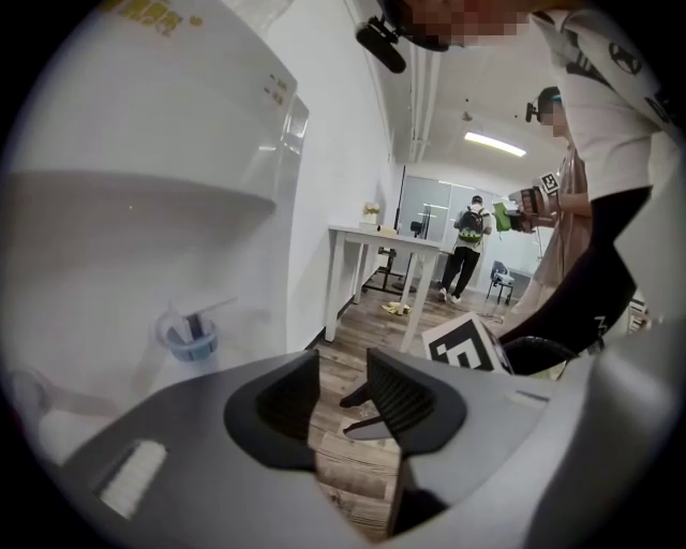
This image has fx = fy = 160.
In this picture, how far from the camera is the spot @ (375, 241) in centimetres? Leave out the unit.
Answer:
79.6
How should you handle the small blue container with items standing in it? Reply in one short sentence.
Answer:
Grip it gently and keep it upright so the items inside don't spill out.
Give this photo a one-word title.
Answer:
Workspace
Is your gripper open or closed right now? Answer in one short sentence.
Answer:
My gripper is open, with a gap between its two black fingers.
